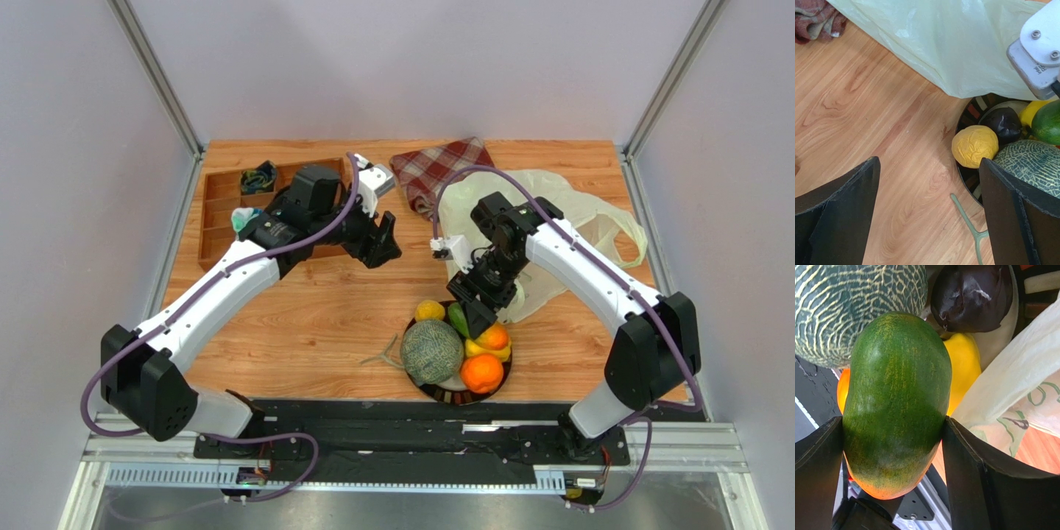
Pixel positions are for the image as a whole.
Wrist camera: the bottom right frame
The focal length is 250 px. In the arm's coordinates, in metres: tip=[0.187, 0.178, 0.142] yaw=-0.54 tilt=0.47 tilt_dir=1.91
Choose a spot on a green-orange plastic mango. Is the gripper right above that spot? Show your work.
Green-orange plastic mango: pixel (898, 389)
Going straight down, the gripper lands at: (940, 342)
Error right in the image ≈ 0.013 m, ignoring height (the point only appears left of the landing spot because of the viewpoint)
Error up in the image ≈ 0.039 m, ignoring height (the point only appears below the landing spot because of the viewpoint)
Image right, in the arm's axes = (cos(yaw), sin(yaw)) = (cos(-0.54), sin(-0.54)) = (0.858, -0.514)
Image up, in the arm's axes = (-sin(yaw), cos(yaw)) = (0.514, 0.858)
Move = error right × image right + error up × image up = 0.013 × (0.858, -0.514) + 0.039 × (0.514, 0.858) = (0.031, 0.027) m
New position = tip + move = (0.187, 0.178) + (0.031, 0.027) = (0.218, 0.205) m
Distance to move = √(0.031² + 0.027²) = 0.041 m
Lined up (within 0.02 m)? 0.041 ≥ 0.02, so no
